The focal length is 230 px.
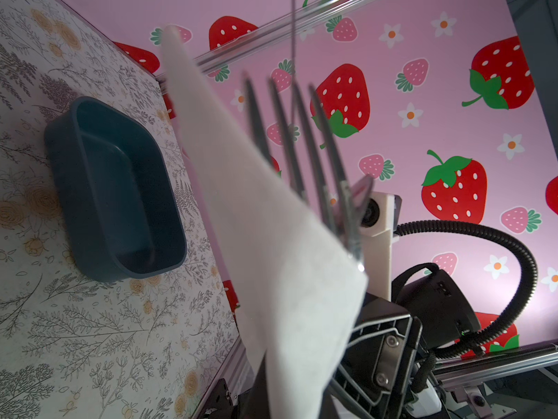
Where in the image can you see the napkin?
[273, 236]

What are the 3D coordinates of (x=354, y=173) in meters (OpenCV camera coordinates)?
(0.212, -0.092, 0.652)

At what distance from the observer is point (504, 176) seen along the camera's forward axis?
1.918 ft

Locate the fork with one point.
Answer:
(319, 175)

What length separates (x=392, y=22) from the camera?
638 millimetres

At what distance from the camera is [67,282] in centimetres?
29.4

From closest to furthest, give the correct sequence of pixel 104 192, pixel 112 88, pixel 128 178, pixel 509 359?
pixel 104 192
pixel 128 178
pixel 112 88
pixel 509 359

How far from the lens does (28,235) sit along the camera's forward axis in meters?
0.274

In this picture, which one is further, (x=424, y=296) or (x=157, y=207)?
(x=157, y=207)

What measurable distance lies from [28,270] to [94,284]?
0.074 m

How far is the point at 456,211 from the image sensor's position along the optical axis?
1.991ft

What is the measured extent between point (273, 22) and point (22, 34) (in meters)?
0.524

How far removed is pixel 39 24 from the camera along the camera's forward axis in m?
0.383

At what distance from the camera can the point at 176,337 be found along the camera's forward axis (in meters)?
0.430

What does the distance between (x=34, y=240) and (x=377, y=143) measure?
2.254 ft

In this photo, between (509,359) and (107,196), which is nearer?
(107,196)

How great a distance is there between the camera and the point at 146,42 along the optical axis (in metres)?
0.600

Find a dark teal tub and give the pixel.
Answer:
(110, 181)

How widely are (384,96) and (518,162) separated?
1.235 ft

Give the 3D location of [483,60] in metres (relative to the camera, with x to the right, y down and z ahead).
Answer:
(0.526, -0.356, 0.594)
